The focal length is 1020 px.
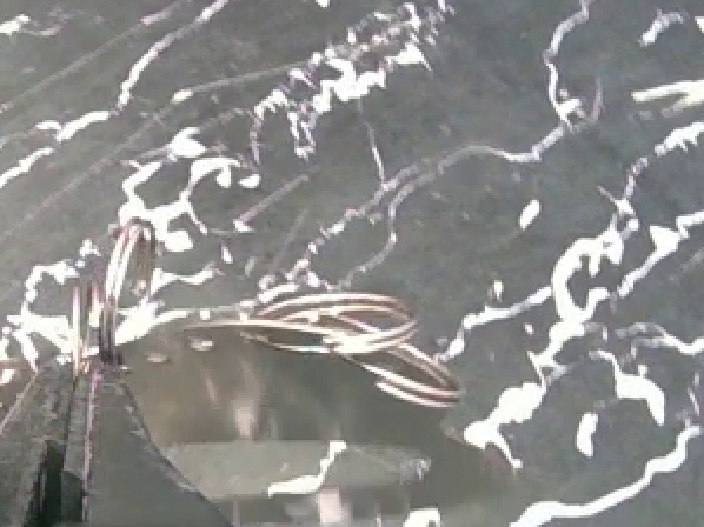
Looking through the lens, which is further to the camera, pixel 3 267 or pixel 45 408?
pixel 3 267

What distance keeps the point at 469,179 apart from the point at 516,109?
3.1 centimetres

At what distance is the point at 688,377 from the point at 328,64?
14.5 cm

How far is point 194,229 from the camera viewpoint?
317 mm

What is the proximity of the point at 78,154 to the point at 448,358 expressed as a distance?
132mm

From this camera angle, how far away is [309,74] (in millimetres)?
346

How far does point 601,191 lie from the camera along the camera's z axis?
33.8cm

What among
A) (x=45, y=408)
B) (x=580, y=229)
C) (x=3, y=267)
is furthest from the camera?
(x=580, y=229)

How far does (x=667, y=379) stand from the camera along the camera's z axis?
0.31 metres

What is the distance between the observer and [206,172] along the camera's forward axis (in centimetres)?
32.6

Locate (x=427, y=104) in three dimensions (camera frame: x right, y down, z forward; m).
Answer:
(0.023, -0.052, 0.345)

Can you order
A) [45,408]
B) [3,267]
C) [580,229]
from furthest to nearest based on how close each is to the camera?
[580,229] → [3,267] → [45,408]

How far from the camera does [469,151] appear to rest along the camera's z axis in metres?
0.34

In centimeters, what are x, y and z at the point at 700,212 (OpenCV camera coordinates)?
(10.2, -1.5, 33.8)

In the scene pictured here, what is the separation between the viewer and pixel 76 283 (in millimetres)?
305

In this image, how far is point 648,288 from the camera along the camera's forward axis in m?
0.33

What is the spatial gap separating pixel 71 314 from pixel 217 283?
4.5 centimetres

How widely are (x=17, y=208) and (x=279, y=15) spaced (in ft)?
0.37

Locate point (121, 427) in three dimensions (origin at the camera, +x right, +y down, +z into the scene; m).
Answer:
(-0.026, 0.019, 0.113)

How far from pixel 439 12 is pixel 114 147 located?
0.12 meters

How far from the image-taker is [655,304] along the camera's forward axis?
0.32m

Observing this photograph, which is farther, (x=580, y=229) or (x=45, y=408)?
(x=580, y=229)
